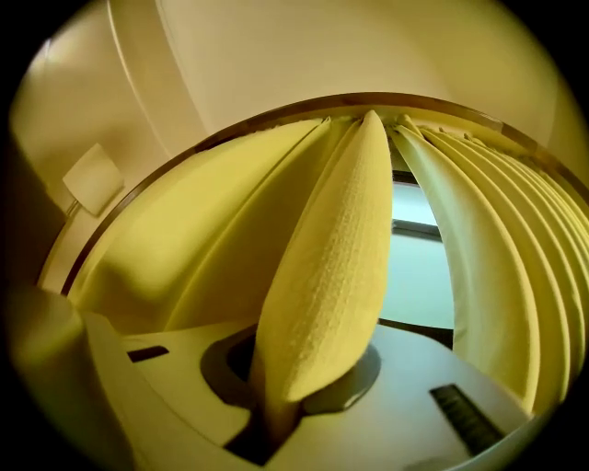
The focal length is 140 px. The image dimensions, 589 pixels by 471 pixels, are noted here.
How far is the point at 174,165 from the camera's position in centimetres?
75.3

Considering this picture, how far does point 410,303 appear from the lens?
0.19 m

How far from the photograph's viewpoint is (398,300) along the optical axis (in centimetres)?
20.0

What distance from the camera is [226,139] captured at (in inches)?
30.38

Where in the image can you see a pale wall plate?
(89, 177)

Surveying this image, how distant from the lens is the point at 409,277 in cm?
21.7

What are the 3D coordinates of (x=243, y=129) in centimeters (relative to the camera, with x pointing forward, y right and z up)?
(74.9, -33.5, 70.7)

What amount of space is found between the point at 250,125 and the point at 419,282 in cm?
110.0

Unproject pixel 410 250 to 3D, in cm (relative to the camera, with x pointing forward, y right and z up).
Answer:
(24.8, 25.1, -3.0)

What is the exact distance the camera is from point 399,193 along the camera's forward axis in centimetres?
36.7

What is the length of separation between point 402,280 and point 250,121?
3.513 feet

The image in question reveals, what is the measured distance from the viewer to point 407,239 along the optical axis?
267 millimetres

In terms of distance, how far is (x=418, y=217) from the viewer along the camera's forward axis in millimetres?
291

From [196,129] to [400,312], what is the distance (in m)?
2.23
